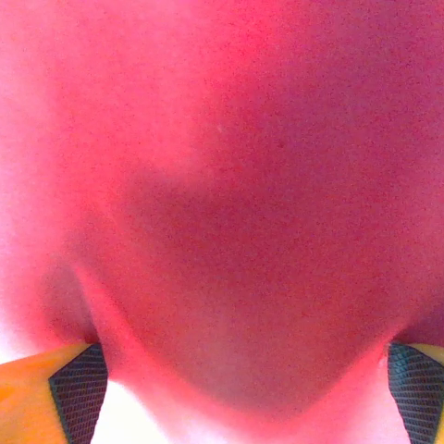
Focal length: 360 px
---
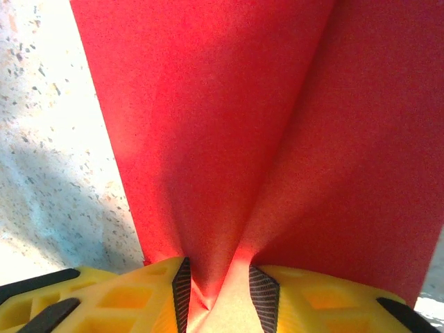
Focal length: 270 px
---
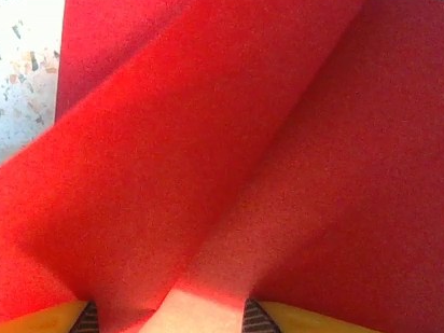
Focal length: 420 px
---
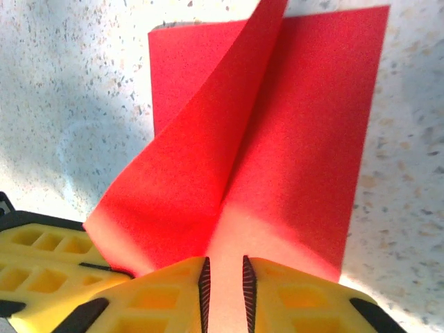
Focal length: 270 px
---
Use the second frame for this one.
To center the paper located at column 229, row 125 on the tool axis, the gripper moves 0.0 centimetres right and 5.2 centimetres up.
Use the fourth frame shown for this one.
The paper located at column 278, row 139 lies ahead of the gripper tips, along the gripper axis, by 2.2 centimetres.
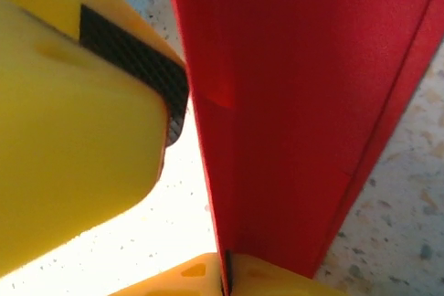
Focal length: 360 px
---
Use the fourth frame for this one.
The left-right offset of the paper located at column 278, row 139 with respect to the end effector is 1.8 centimetres right.
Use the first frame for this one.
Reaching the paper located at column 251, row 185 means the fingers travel 0.0 centimetres right, 4.7 centimetres up and 0.0 centimetres forward.
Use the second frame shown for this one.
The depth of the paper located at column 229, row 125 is 6.9 centimetres.
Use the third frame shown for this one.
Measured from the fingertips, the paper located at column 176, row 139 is 4.2 centimetres away.
